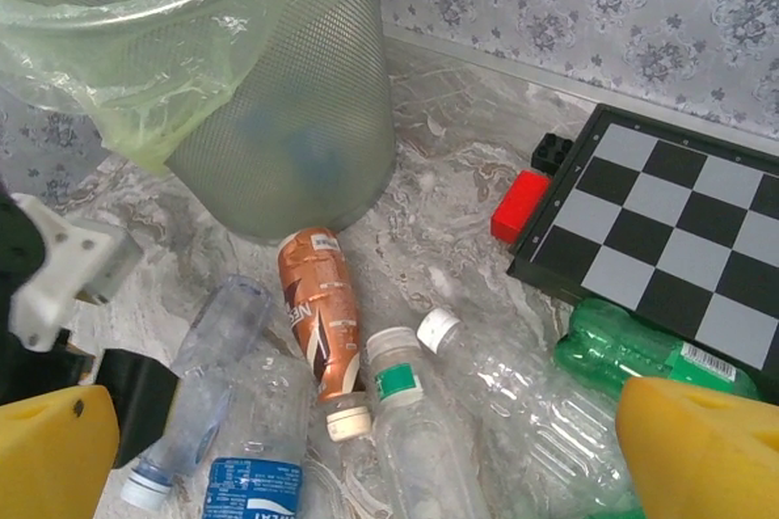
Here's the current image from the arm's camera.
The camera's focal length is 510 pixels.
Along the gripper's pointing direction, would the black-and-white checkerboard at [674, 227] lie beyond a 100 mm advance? yes
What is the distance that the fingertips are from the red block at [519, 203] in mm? 376 mm
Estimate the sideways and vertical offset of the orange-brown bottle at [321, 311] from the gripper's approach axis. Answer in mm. left 30 mm, down 166 mm
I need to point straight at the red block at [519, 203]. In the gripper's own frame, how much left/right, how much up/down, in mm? right 137 mm, down 109 mm
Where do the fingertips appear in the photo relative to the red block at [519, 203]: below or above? below
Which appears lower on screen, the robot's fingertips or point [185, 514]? point [185, 514]
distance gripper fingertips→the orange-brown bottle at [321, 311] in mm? 308 mm
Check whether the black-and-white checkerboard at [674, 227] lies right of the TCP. yes
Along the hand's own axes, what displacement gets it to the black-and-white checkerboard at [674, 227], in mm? right 242 mm, down 105 mm, forward 280 mm
